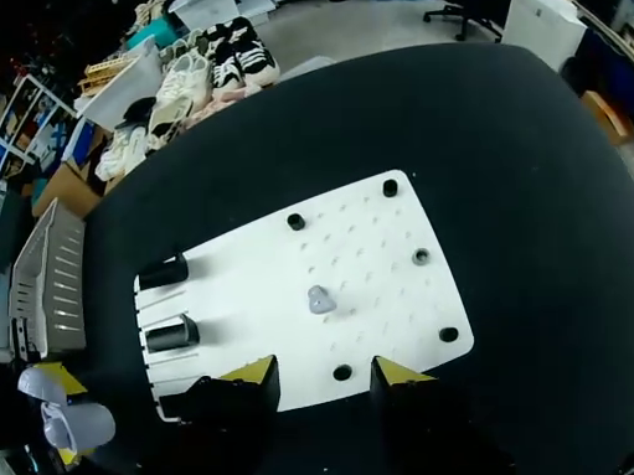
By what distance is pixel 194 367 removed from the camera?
0.640 ft

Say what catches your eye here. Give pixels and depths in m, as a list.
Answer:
- small lavender earbud [320, 300]: 0.161 m

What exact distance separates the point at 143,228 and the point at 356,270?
26.1 centimetres

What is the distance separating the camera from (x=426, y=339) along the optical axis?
16.6 centimetres

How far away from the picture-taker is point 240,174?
26.0cm

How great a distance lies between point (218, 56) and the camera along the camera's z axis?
0.667 meters

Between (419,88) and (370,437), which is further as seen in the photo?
(419,88)

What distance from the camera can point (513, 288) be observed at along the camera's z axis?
168 mm

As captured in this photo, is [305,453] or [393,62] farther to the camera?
[393,62]

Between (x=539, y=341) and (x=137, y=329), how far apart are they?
1.309 feet

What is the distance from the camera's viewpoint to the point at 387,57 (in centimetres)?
28.3

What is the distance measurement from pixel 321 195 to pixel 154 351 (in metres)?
0.203

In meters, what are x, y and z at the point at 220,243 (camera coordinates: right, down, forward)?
(-0.088, 0.005, 0.228)

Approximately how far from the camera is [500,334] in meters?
0.159

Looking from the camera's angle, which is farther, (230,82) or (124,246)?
(230,82)

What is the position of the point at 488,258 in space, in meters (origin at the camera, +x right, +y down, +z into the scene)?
(0.139, 0.014, 0.180)

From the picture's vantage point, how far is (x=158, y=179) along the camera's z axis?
0.970 ft

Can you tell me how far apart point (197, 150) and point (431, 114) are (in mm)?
273
